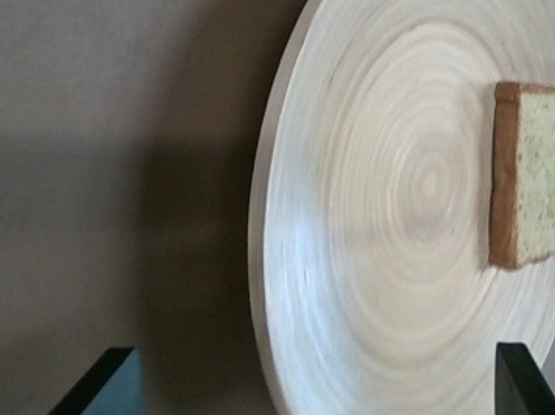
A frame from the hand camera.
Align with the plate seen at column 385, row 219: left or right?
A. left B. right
B.
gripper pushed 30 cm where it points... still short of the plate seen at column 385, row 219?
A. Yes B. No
B.
